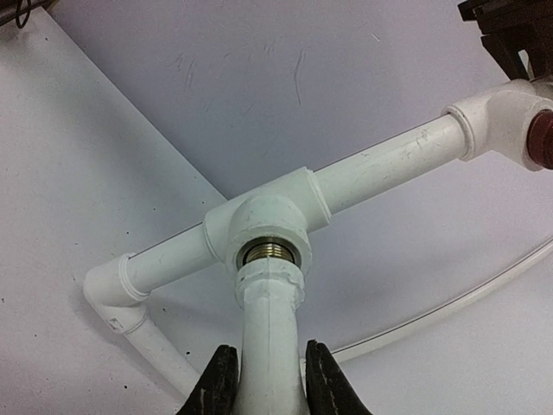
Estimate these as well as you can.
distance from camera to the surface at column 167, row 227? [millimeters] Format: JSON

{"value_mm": 399}

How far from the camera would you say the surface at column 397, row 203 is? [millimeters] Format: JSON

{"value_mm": 715}

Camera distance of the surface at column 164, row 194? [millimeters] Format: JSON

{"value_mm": 434}

